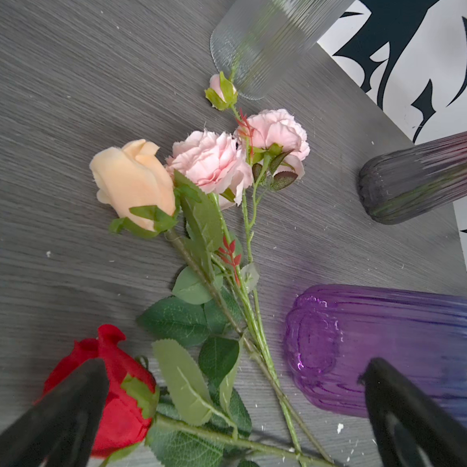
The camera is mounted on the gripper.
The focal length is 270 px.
Which word wrongly describes where the stem at (x=212, y=436) is relative to the red rose at (x=123, y=427), left or right? Answer in JSON.
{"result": "left"}
If this photo is mirrored horizontally, which side of the vase at (x=411, y=180) will the red rose at (x=123, y=427) be on, right or left? Answer in JSON.
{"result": "right"}
Scanning this photo from bottom to top, which do you reach first, the stem at (x=212, y=436) or the vase at (x=411, y=180)? Answer in JSON.
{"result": "the stem"}
Suppose the lens is sharp at the distance of the vase at (x=411, y=180). Is the stem at (x=212, y=436) blurry from being in front of the focus or behind the focus? Answer in JSON.
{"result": "in front of the focus"}
A hand sweeping in sideways from the left side of the frame would come level with which one first, the vase at (x=411, y=180) or the stem at (x=212, y=436)? Answer in JSON.
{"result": "the stem"}
